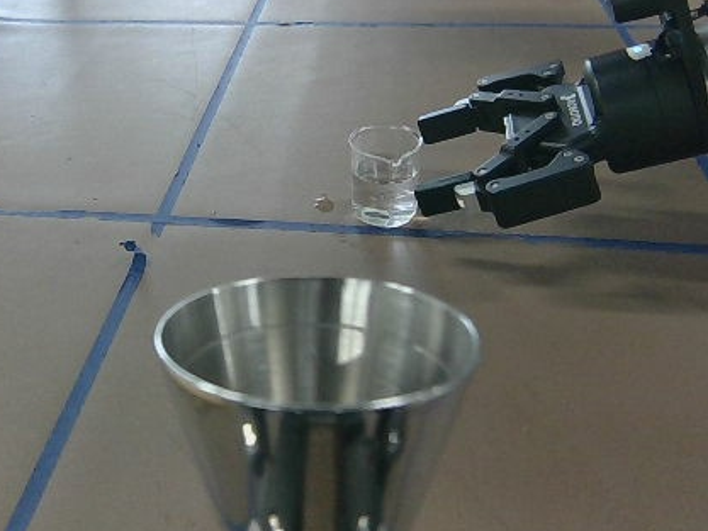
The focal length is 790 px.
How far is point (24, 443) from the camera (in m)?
0.407
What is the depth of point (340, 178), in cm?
61.2
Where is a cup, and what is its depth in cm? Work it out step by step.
Pixel: (381, 150)
Endpoints: (352, 176), (415, 176)
Apparent size = 415 − 352 = 63 px
Physical size ≈ 4.2 cm
Distance = focal length × physical size / apparent size = 790 × 4.2 / 63 = 52.7 cm
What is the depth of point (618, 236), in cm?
52.7
